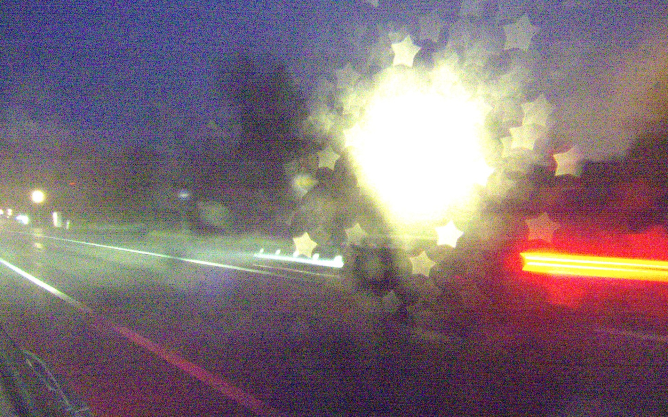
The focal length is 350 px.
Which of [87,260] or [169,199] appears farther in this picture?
[169,199]

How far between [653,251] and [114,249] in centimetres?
1799

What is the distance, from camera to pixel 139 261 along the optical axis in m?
11.3

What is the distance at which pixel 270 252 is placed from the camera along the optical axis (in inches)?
570

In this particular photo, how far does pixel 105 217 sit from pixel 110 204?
9.31 ft

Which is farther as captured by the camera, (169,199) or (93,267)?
(169,199)

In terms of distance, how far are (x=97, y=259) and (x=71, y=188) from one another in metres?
65.7

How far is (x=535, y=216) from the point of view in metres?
3.08

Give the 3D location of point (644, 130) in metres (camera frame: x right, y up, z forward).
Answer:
(28.77, 6.81, 31.66)

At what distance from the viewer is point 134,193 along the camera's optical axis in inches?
1729

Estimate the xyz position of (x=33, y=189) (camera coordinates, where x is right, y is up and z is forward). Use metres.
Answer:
(-53.01, 3.07, 62.31)

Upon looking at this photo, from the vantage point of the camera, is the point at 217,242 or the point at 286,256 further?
the point at 217,242

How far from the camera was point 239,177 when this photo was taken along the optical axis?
4117 centimetres

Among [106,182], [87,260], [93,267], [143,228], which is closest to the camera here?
[93,267]

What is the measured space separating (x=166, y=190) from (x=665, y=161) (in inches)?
1806

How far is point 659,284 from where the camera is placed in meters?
2.46

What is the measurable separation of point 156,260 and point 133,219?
31582 mm

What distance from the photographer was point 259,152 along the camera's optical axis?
41938mm

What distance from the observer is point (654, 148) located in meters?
29.5

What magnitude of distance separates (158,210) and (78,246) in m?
22.3

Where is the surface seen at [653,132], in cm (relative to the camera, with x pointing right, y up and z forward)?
(2980, 666, 3187)

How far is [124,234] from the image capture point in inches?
1241

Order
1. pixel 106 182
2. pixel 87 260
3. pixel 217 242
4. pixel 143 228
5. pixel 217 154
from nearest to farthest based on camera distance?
pixel 87 260 < pixel 217 242 < pixel 143 228 < pixel 217 154 < pixel 106 182
